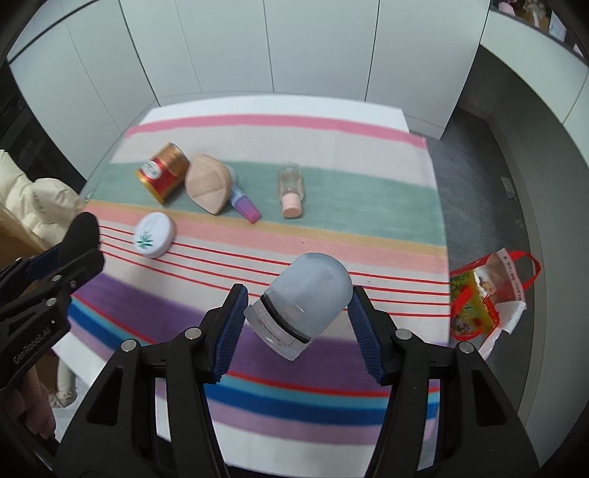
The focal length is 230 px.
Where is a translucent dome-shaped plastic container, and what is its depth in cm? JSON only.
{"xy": [307, 296], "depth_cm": 10.5}
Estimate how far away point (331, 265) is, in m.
0.113
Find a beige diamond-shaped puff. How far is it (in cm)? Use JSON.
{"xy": [207, 181], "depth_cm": 22.9}
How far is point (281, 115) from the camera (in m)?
0.338
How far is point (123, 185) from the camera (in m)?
0.290
